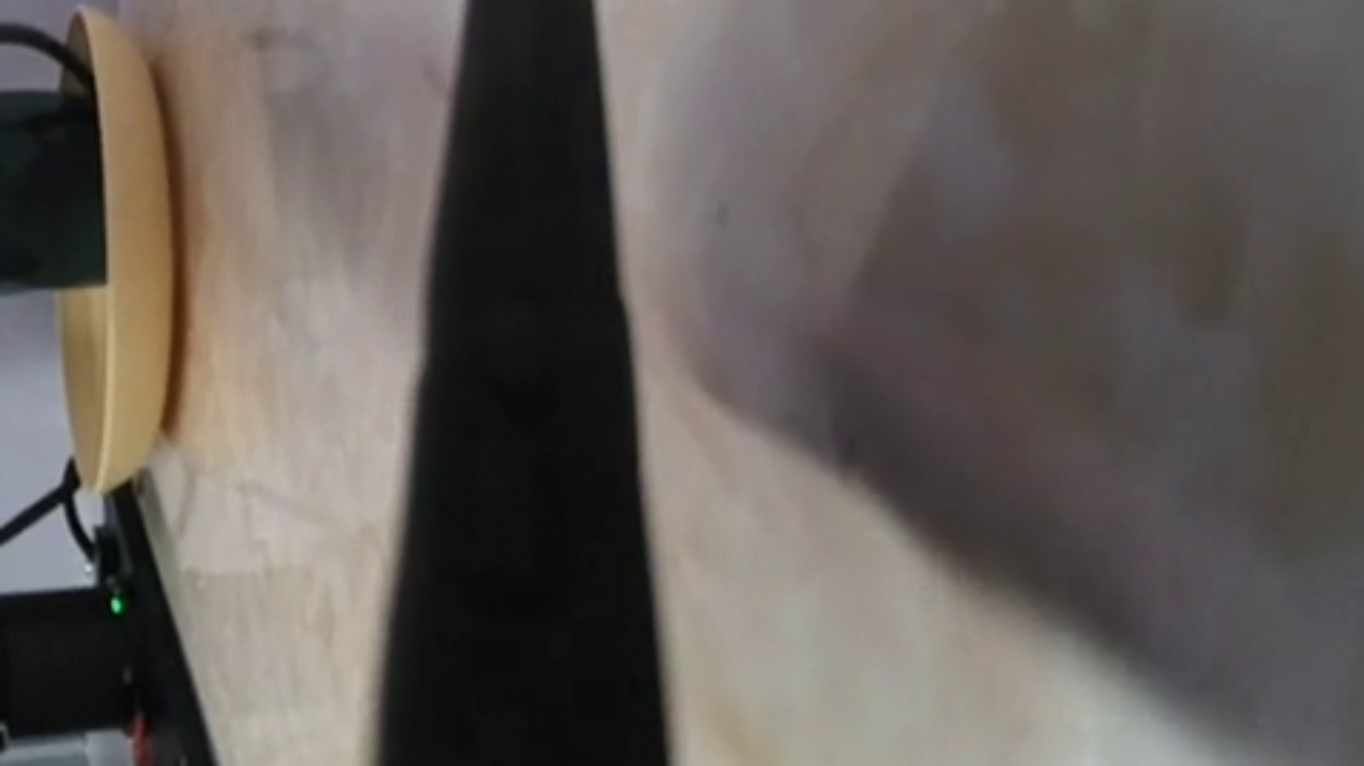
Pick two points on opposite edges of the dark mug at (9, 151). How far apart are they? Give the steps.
Real size ≈ 10.8 cm
Opposite edges: (2, 23), (17, 288)
Size in pixels = √((17 − 2)² + (288 − 23)²) = 265 px
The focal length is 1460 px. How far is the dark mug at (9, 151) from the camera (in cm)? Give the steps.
Distance = focal length × real size / size in pixels = 1460 × 10.8 / 265 = 59.5 cm
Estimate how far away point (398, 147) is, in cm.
29.8
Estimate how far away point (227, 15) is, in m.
0.450
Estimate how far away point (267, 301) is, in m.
0.408
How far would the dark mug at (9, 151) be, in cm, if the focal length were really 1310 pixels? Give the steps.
Distance = focal length × real size / size in pixels = 1310 × 10.8 / 265 = 53.4 cm
